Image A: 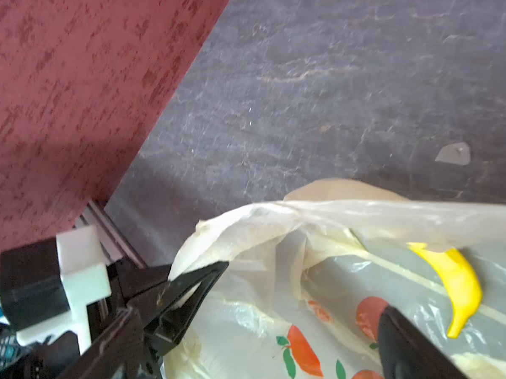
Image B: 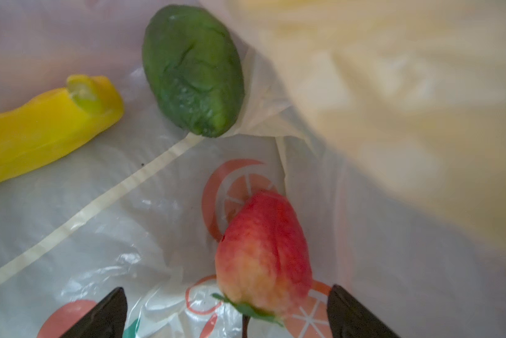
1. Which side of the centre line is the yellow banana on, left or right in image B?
left
